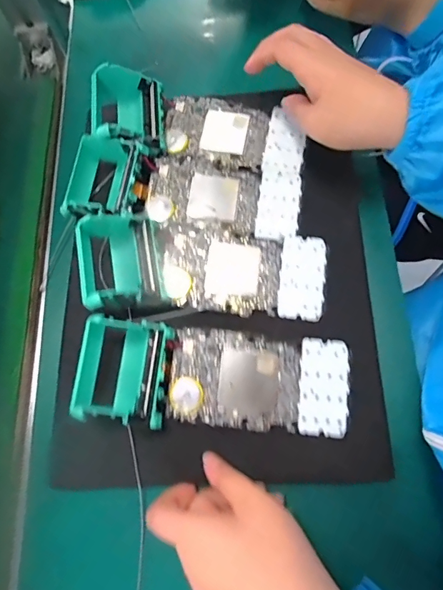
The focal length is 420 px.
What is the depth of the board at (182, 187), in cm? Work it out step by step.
Edge pixels: (73, 163), (302, 191)
True size ≈ 19.5 cm
Size in the image = √((302 - 73)² + (191 - 163)²) = 231 px
Depth = focal length · true size / size in the image = 420 · 19.5 / 231 = 35.5 cm
